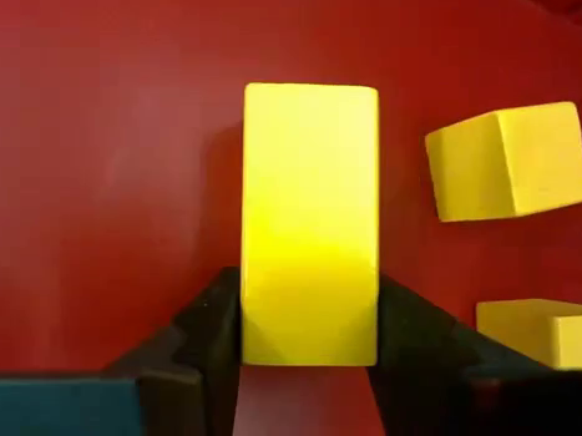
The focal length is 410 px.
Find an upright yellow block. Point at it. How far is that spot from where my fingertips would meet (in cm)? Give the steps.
Where the fingertips would meet: pixel (300, 286), depth ≈ 11.0 cm
Upright yellow block: pixel (310, 218), depth ≈ 8.8 cm
Forward = object depth - fingertip depth = 8.8 - 11.0 = -2.2 cm
Right of the fingertips ≈ 0.0 cm
Down from the fingertips ≈ -1.8 cm
Straight-line distance = √(forward² + right² + down²) = √((-2.2)² + 0.0² + (-1.8)²) = 2.8 cm
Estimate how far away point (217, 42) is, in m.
0.118
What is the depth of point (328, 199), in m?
0.088
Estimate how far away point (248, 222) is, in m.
0.088
